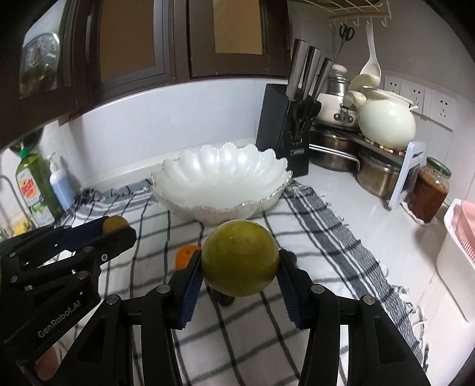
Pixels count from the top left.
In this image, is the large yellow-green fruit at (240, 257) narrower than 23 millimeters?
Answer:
no
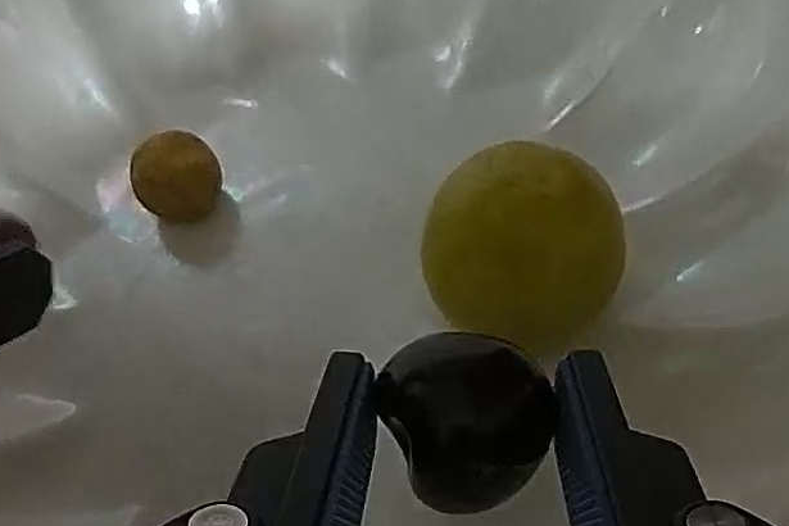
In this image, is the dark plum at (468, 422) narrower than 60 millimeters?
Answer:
yes
